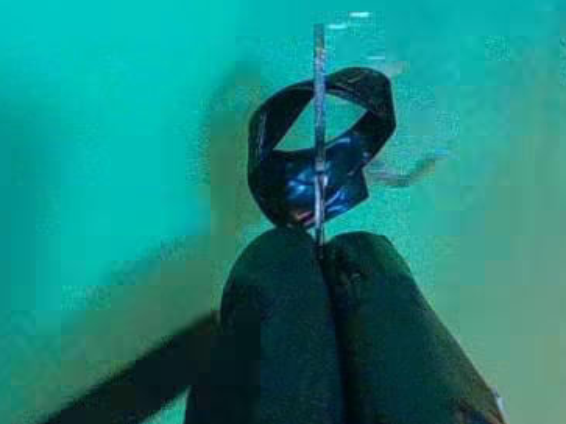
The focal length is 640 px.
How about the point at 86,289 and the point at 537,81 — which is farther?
the point at 537,81

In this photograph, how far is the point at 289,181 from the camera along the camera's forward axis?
10.6 centimetres

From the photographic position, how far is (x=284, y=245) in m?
0.09

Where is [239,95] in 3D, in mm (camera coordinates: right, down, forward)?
(-8, -22, 121)

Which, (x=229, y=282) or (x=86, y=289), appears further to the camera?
(x=86, y=289)

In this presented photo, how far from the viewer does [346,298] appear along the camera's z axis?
0.08 meters

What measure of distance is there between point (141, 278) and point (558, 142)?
14.7 cm

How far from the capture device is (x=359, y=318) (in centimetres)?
7.4

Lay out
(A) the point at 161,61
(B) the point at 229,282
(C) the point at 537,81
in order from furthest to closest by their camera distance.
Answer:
(C) the point at 537,81 > (A) the point at 161,61 > (B) the point at 229,282

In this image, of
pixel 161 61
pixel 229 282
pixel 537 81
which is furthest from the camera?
pixel 537 81

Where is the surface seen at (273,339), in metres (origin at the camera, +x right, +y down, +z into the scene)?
(-0.001, 0.014, 0.069)

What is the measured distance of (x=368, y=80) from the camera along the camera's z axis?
0.11 m

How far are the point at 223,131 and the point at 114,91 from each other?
0.079 feet

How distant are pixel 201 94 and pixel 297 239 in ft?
0.13

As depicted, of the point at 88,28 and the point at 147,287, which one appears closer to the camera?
the point at 88,28

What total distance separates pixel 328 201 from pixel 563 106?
12.5cm

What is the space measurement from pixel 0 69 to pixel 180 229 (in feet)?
0.15

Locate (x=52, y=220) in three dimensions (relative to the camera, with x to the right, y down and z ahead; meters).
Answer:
(-0.039, 0.001, 0.106)

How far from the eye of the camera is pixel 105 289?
12.0 cm

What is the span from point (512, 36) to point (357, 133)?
0.274 feet

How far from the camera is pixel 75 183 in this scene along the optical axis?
10.7 cm

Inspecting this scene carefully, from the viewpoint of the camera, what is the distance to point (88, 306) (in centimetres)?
11.9

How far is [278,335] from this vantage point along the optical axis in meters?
0.07
